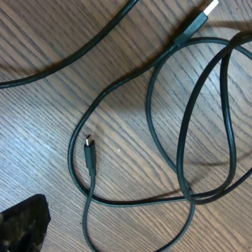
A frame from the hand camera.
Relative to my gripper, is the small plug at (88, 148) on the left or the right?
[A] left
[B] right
A
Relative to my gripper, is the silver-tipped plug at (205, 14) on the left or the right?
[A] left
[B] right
B
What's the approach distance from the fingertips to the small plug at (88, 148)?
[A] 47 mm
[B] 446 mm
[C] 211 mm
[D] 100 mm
D
